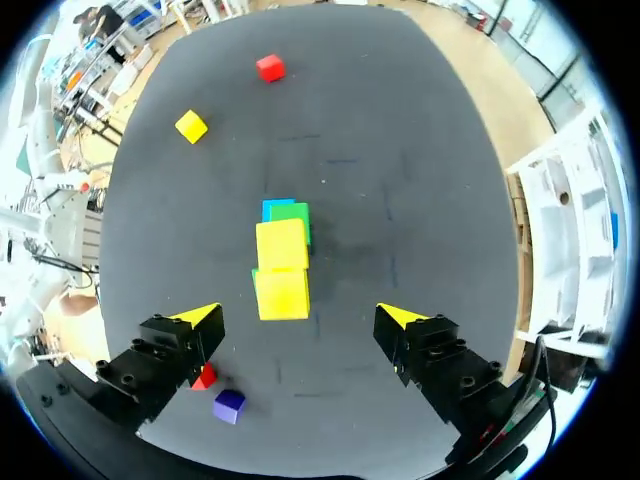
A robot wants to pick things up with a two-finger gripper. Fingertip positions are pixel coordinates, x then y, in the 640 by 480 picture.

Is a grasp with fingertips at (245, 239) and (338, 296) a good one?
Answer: Yes

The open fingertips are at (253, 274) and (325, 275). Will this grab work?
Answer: Yes

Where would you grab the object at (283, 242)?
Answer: [[252, 271], [327, 267]]

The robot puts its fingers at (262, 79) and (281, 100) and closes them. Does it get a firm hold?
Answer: No

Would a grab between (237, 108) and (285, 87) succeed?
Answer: No

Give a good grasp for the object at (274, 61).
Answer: [[255, 79], [286, 65]]

